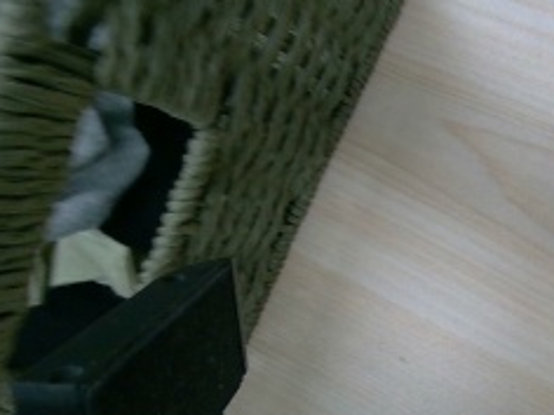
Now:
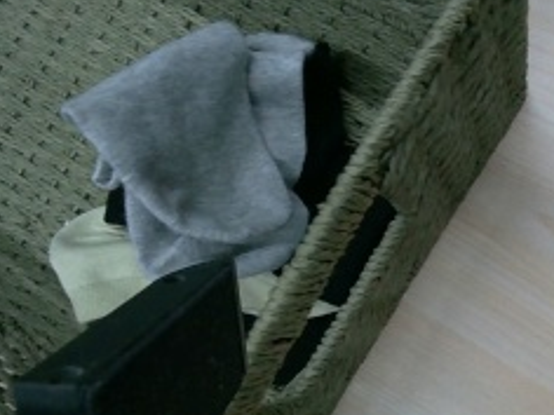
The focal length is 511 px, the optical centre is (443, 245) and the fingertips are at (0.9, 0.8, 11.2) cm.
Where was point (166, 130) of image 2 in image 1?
out of view
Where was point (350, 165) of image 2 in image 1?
out of view
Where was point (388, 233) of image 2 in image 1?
[189, 158]
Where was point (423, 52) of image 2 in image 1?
out of view
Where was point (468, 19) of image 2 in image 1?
out of view
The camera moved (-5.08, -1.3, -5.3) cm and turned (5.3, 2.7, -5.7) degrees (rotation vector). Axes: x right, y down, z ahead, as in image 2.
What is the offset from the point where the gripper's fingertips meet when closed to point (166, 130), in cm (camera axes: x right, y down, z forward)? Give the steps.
Match in image 1: out of view, so can't triangulate
Depth by eye ≈ 18.7 cm
Right of the camera = (x - centre x) · depth / focal length = (166 - 443) · 18.7 / 511 = -10.1 cm
Down from the camera = (y - centre y) · depth / focal length = (130 - 245) · 18.7 / 511 = -4.2 cm
From the fingertips = (right, down, depth) - fingertips = (-10.1, -4.2, 18.7) - (0.9, 0.8, 11.2) = (-11.0, -5.0, 7.5) cm
Is that point where the fingertips would close? no
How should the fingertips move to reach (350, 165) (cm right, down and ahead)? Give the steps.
Match in image 1: out of view, so can't triangulate
Depth by eye ≈ 13.6 cm
Right of the camera = (x - centre x) · depth / focal length = (350 - 443) · 13.6 / 511 = -2.5 cm
Down from the camera = (y - centre y) · depth / focal length = (165 - 245) · 13.6 / 511 = -2.1 cm
From the fingertips = (right, down, depth) - fingertips = (-2.5, -2.1, 13.6) - (0.9, 0.8, 11.2) = (-3.4, -2.9, 2.4) cm
Is that point where the fingertips would close? no
